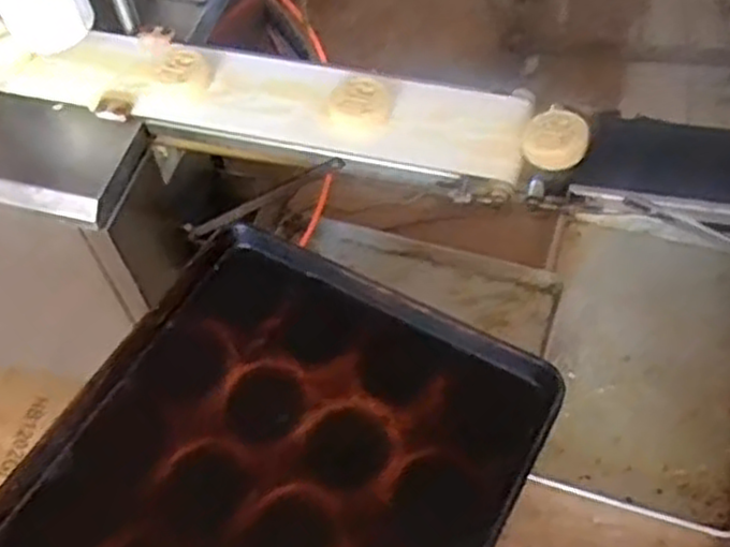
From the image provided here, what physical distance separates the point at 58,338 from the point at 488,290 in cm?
82.4

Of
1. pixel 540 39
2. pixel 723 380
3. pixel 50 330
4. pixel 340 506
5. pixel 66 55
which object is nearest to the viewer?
pixel 340 506

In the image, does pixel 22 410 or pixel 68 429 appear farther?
pixel 22 410

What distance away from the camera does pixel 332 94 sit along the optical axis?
943mm

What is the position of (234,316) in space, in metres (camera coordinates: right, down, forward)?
(-0.134, 0.045, 0.809)

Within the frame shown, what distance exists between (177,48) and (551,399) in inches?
25.45

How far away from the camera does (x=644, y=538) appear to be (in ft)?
4.25

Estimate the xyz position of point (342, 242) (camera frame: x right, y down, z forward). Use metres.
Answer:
(-0.047, -0.065, 1.665)

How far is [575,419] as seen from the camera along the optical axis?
1.44 m

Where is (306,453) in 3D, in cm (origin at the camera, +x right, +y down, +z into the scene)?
(-5.6, 17.2, 75.1)

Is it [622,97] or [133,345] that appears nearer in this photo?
[133,345]

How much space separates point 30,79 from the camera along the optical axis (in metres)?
1.00

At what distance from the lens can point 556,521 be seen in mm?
1325

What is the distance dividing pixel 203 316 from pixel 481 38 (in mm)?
1735

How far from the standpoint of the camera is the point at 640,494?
1366 mm

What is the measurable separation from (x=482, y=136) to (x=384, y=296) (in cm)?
25.4

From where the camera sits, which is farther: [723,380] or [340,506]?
[723,380]

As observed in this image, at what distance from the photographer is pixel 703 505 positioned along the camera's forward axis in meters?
1.35

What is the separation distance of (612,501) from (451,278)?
0.54 meters

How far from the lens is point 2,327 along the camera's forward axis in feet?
4.31

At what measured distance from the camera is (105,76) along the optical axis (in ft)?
3.21

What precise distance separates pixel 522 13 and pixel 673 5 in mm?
517

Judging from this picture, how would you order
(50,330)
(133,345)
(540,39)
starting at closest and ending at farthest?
(133,345) < (50,330) < (540,39)
